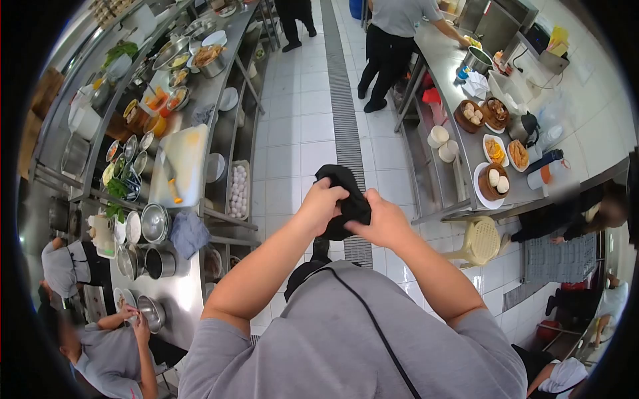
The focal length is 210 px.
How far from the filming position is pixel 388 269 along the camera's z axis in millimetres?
1431

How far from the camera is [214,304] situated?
0.290 meters

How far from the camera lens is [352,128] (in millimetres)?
1707

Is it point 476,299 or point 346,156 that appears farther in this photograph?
point 346,156

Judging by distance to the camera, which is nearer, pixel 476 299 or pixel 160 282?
pixel 476 299

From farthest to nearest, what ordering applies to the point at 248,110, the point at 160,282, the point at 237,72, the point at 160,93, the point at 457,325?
the point at 248,110 > the point at 237,72 > the point at 160,93 > the point at 160,282 > the point at 457,325

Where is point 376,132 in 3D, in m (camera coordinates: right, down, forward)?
(0.403, -0.558, 1.667)

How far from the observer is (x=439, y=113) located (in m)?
1.010

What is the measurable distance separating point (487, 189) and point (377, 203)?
54.6 centimetres

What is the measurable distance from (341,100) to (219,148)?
1203 mm

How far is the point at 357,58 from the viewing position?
1895 mm

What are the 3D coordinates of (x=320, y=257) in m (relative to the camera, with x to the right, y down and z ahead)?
(-0.065, 0.431, 1.418)

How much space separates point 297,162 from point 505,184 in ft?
4.578

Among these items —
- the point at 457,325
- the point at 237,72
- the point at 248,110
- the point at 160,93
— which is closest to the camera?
the point at 457,325

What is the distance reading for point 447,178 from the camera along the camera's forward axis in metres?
1.052

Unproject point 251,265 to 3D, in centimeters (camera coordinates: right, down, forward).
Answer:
(-13.5, 11.9, 32.5)

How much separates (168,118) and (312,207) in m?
1.174

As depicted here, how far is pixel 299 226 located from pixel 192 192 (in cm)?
63.3

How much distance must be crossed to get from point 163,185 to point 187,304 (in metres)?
0.534

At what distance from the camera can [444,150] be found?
1.013 m

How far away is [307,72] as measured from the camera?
1.890 metres

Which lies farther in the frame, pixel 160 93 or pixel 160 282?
pixel 160 93

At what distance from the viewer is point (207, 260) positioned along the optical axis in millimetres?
918
